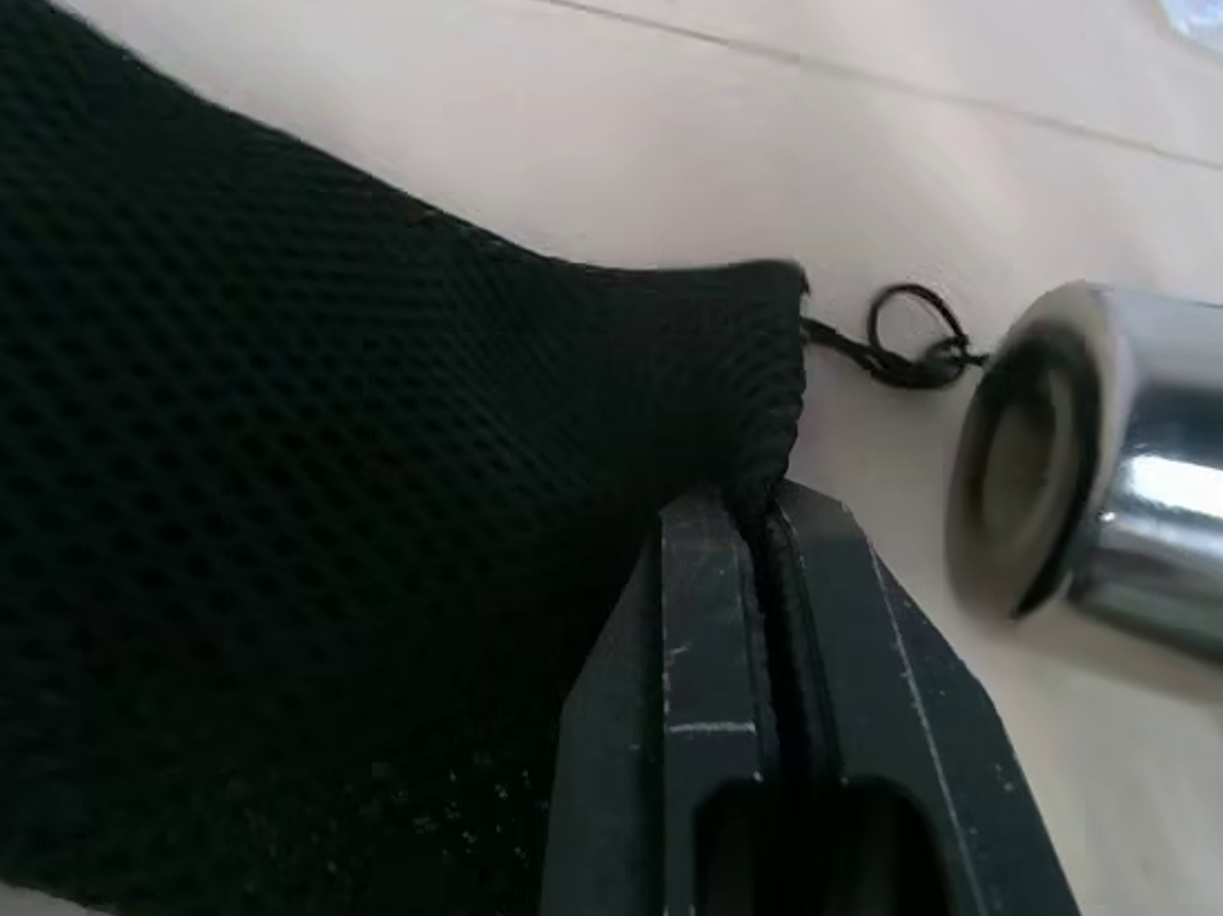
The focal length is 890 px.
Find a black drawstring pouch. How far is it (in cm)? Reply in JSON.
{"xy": [324, 556], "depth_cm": 8.5}
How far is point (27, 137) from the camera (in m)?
0.087
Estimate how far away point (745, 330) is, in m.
0.118
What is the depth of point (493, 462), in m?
0.101
